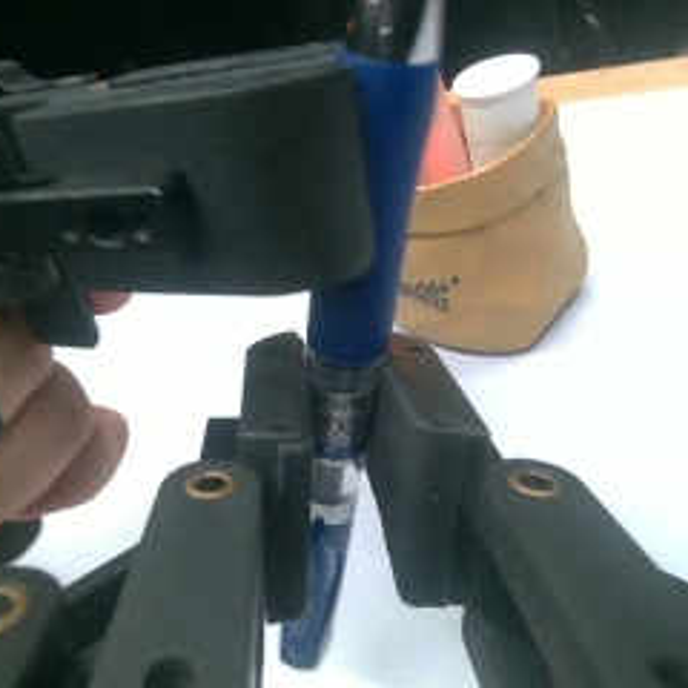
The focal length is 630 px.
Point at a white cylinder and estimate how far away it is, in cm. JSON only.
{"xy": [497, 98], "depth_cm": 19.3}
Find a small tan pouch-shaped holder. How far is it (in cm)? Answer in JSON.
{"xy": [488, 245], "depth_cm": 21.1}
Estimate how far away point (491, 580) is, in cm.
7.9
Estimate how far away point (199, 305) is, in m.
0.387
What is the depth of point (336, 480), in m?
0.107
